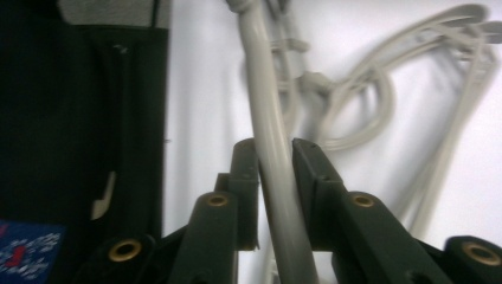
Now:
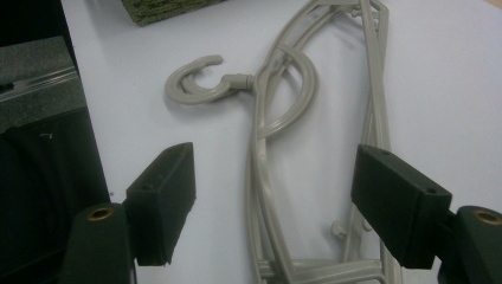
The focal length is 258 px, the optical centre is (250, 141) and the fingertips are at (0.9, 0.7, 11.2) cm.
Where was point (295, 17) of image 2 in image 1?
[400, 32]
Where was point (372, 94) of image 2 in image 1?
[440, 146]
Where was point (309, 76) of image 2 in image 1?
[386, 105]
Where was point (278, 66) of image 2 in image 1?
[360, 82]
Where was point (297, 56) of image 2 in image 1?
[384, 78]
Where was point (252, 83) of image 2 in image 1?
[330, 91]
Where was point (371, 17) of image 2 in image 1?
[477, 66]
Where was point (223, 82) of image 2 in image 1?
[302, 78]
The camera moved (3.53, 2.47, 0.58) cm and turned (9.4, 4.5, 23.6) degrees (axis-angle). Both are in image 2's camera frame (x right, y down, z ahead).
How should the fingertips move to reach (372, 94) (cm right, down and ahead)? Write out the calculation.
Match in image 1: (440, 146)
Lens distortion: small
With the camera's turn undone = (440, 146) rotated by (-9.4, -4.5, -23.6) degrees = (405, 118)
Parallax in x = 405 - 372 = 33 px
Pixels from centre = 405 - 250 = 155 px
Depth = (focal length * move right - pixels from centre * move ahead) / parallax = (258 * 3.53 - 155 * 0.58) / 33 = (910.74 - 89.9) / 33 = 820.84 / 33 = 24.9 cm
Right of the camera = (x - centre x) * depth / focal length = (372 - 250) * 24.9 / 258 = 11.8 cm
Down from the camera = (y - centre y) * depth / focal length = (94 - 141) * 24.9 / 258 = -4.5 cm
From the fingertips = (right, down, depth) - fingertips = (11.8, -4.5, 24.9) - (0.9, 0.7, 11.2) = (10.9, -5.2, 13.7) cm
If I closed now, would that point be between the fingertips? no
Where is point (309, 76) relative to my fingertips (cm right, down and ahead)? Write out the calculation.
Match in image 1: (386, 105)
Lens distortion: small
With the camera's turn undone = (386, 105) rotated by (-9.4, -4.5, -23.6) degrees = (343, 103)
Parallax in x = 343 - 309 = 34 px
Pixels from centre = 343 - 250 = 93 px
Depth = (focal length * move right - pixels from centre * move ahead) / parallax = (258 * 3.53 - 93 * 0.58) / 34 = (910.74 - 53.94) / 34 = 856.8 / 34 = 25.2 cm
Right of the camera = (x - centre x) * depth / focal length = (309 - 250) * 25.2 / 258 = 5.8 cm
Down from the camera = (y - centre y) * depth / focal length = (76 - 141) * 25.2 / 258 = -6.3 cm
From the fingertips = (right, down, depth) - fingertips = (5.8, -6.3, 25.2) - (0.9, 0.7, 11.2) = (4.9, -7.0, 14.0) cm
If I closed now, would that point be between the fingertips? no
